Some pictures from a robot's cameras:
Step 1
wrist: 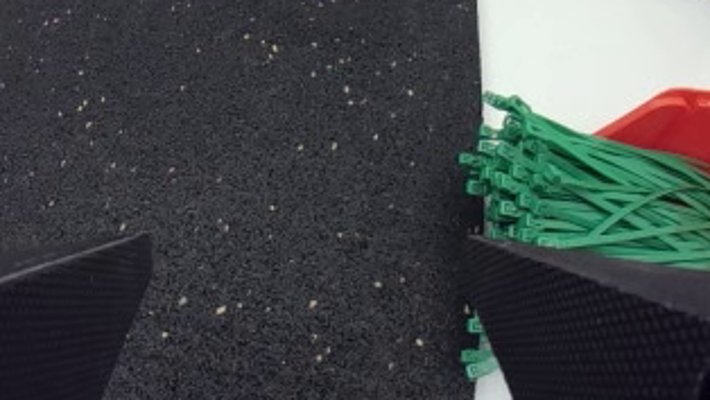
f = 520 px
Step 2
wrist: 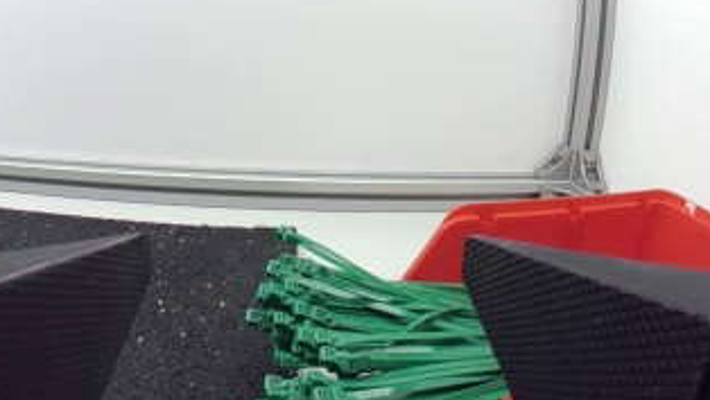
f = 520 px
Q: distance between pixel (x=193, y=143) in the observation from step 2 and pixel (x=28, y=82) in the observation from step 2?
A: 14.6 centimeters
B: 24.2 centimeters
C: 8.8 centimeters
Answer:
B
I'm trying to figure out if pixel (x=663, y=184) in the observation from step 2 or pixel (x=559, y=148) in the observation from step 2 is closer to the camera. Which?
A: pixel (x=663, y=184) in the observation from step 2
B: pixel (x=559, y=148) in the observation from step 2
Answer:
A
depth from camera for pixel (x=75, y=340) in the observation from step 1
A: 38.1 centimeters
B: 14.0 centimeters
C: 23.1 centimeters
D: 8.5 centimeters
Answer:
D
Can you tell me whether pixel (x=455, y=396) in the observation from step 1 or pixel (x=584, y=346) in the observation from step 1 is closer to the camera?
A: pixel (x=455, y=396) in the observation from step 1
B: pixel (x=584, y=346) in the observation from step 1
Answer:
B
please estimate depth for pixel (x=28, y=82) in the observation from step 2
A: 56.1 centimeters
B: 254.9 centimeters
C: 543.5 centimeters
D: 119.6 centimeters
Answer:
A
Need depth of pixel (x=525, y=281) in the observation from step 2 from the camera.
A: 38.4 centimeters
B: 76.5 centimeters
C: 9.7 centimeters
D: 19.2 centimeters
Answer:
C
